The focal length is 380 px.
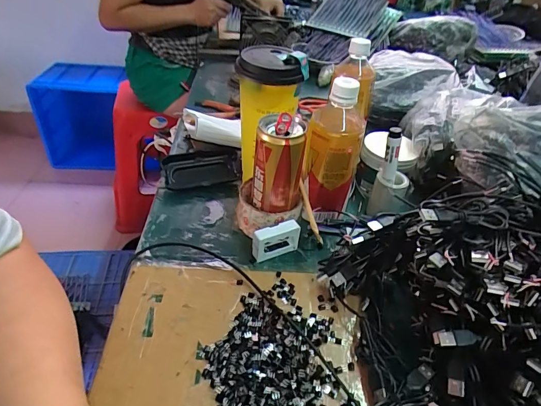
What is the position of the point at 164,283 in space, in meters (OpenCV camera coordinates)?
(-0.116, 0.088, 0.423)

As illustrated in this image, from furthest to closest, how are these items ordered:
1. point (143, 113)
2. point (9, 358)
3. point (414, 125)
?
point (143, 113), point (414, 125), point (9, 358)

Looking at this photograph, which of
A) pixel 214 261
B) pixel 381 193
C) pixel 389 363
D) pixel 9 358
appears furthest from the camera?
pixel 381 193

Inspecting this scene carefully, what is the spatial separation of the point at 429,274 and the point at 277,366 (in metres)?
0.160

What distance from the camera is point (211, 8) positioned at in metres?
1.007

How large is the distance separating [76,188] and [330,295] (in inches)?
58.05

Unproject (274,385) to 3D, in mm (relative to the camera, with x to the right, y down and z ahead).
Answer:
(4, 159, 334)

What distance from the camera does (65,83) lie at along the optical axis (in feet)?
5.526

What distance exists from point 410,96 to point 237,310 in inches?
21.72

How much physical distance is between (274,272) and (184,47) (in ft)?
3.051

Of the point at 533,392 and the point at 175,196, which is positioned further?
the point at 175,196

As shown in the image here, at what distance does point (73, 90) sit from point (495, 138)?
5.735ft

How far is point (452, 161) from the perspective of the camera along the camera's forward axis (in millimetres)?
568

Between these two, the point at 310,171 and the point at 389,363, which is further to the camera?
the point at 310,171

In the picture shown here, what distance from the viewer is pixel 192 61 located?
3.784ft

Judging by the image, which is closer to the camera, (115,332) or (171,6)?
(115,332)

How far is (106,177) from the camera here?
5.840 feet

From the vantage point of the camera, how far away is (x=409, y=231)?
38.5 centimetres

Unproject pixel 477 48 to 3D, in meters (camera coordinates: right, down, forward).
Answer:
(0.546, -0.408, 1.014)

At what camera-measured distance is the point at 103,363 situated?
347 mm

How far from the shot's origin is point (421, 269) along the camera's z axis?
349 millimetres

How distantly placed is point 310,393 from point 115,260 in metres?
0.802

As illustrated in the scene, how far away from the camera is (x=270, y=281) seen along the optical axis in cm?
43.2
